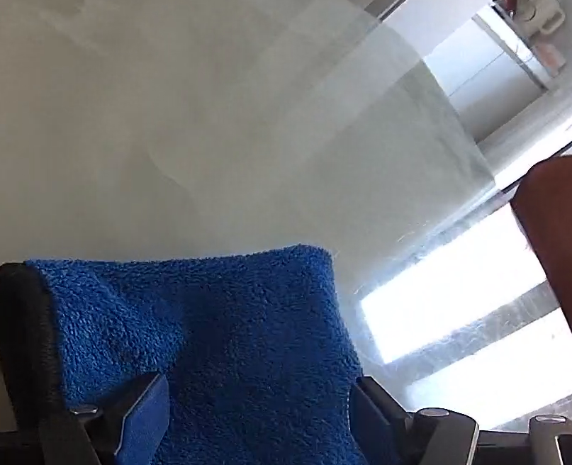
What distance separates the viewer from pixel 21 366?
0.110m

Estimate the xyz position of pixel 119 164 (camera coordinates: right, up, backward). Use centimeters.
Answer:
(-6.8, 2.8, -20.9)

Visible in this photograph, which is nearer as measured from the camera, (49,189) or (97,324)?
(97,324)

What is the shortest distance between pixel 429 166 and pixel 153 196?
30.6cm

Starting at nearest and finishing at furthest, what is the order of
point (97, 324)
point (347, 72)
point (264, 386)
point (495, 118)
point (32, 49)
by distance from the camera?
point (97, 324)
point (264, 386)
point (32, 49)
point (347, 72)
point (495, 118)

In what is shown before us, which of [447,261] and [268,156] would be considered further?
[447,261]

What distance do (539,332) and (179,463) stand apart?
39.9cm

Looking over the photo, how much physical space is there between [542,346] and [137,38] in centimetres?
40.3

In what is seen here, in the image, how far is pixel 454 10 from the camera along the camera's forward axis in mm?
1283

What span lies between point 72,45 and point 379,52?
409 mm

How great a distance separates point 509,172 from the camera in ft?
7.156

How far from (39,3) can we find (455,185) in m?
0.383

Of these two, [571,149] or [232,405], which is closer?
[232,405]

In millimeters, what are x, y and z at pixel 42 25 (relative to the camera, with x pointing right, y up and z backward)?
(-116, 102, -223)

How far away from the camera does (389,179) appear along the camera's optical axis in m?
0.381

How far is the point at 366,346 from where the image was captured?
0.827 feet

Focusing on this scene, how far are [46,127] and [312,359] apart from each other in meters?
0.136

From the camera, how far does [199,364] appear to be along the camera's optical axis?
0.524 feet

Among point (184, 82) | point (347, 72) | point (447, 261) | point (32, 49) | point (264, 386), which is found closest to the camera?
point (264, 386)

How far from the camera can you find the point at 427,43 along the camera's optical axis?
53.90 inches

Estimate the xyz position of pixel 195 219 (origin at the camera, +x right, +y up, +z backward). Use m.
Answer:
(-0.038, 0.006, -0.221)

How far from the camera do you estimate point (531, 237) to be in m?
0.885

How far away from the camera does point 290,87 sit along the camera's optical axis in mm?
357
